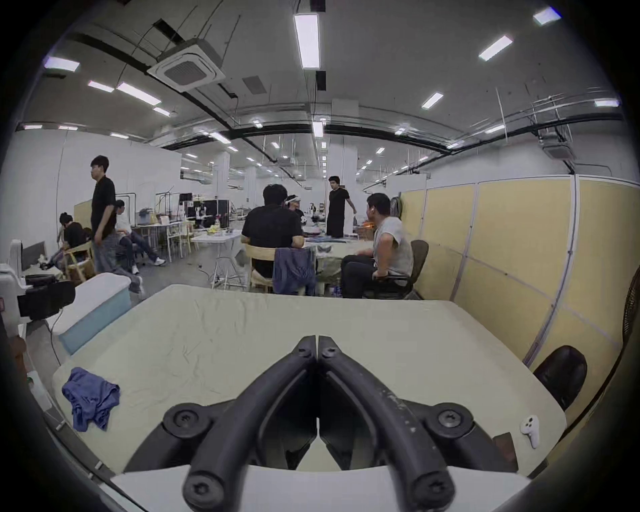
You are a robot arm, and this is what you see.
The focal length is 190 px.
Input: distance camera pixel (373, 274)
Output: 138.7 cm
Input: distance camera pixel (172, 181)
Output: 481.6 cm
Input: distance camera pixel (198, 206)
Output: 551.9 cm
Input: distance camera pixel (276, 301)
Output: 105.6 cm
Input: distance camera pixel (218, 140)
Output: 529.9 cm
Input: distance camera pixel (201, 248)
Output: 419.4 cm
